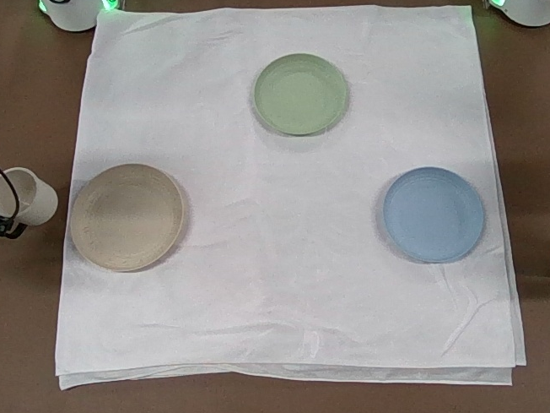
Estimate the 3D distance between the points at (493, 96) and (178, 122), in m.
0.700
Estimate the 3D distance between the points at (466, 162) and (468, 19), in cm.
36.4
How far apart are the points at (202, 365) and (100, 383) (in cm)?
19.0
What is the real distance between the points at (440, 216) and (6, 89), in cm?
100.8
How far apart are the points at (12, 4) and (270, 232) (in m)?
0.867
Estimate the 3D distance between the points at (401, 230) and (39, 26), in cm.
97.5
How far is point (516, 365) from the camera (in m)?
1.006
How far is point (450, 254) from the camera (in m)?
1.079
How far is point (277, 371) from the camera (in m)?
1.010
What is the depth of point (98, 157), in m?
1.177
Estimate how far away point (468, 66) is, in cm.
123.9
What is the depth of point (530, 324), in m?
1.043
